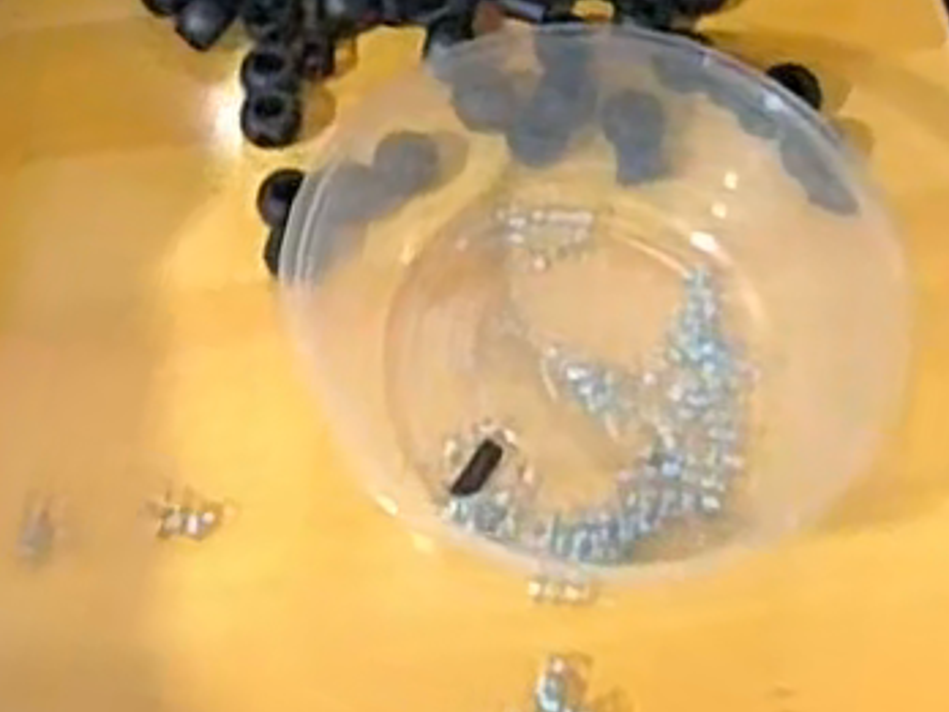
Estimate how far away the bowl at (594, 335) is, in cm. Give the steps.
Opposite edges: (280, 291), (912, 291)
Real size ≈ 16.1 cm
Size in the image = 912 − 280 = 632 px
Focal length ≈ 1720 px
Depth = focal length × real size ÷ size in the image = 1720 × 16.1 ÷ 632 = 43.8 cm
